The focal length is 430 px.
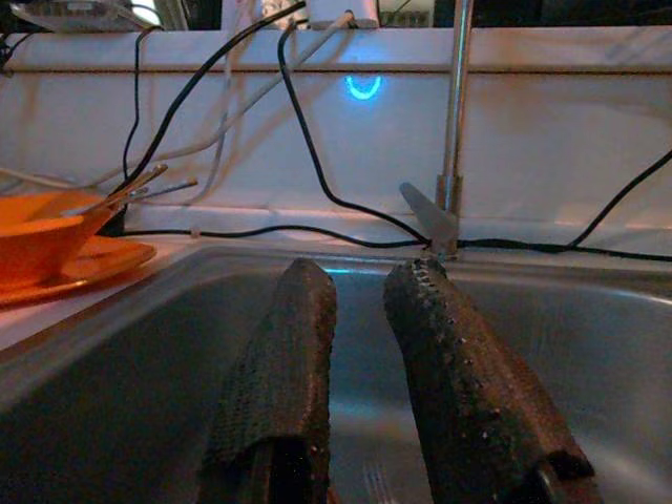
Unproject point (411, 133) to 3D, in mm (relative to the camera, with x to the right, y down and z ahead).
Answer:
(86, -126, 469)

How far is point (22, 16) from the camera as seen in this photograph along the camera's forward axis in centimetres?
45.5

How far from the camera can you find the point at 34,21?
46.3cm

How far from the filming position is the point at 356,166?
48.7 centimetres

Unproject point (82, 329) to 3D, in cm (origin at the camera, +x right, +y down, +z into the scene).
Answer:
(-16.7, 5.5, 27.5)

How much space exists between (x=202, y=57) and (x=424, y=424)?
49.0 cm

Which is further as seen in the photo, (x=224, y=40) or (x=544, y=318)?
(x=224, y=40)

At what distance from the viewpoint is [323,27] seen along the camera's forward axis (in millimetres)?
436

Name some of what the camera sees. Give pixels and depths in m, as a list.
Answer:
- faucet pipe [455, 104]: 0.415 m

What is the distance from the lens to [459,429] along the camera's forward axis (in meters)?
0.062

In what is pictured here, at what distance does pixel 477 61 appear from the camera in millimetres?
430

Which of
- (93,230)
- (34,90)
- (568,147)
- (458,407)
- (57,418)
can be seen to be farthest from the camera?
(34,90)

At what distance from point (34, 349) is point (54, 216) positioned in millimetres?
217

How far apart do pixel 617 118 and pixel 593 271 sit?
17.1 centimetres

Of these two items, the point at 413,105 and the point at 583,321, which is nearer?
the point at 583,321

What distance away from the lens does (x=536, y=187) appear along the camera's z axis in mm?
473

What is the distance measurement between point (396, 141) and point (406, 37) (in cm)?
10.7

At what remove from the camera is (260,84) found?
0.480m
